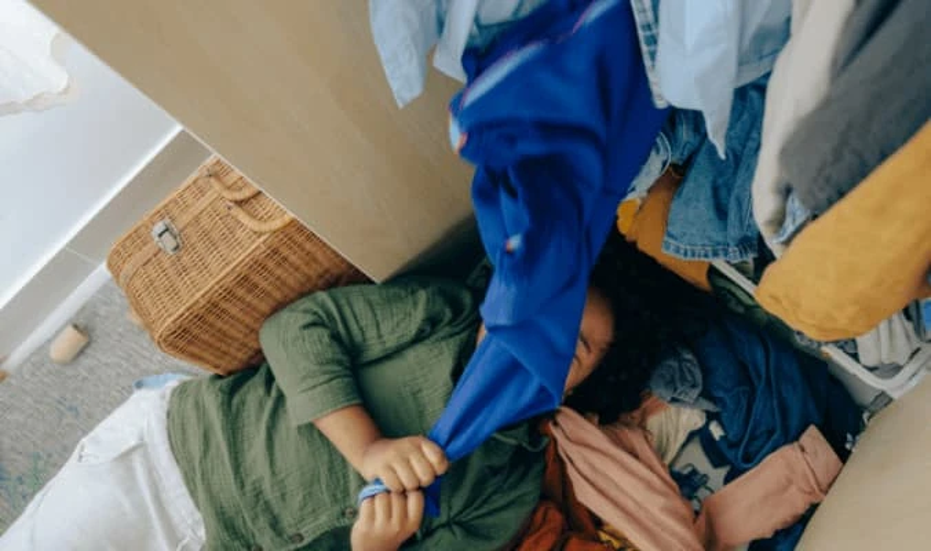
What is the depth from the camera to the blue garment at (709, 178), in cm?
63.0
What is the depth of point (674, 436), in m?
1.066
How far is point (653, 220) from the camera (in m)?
0.790
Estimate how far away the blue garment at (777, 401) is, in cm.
100.5
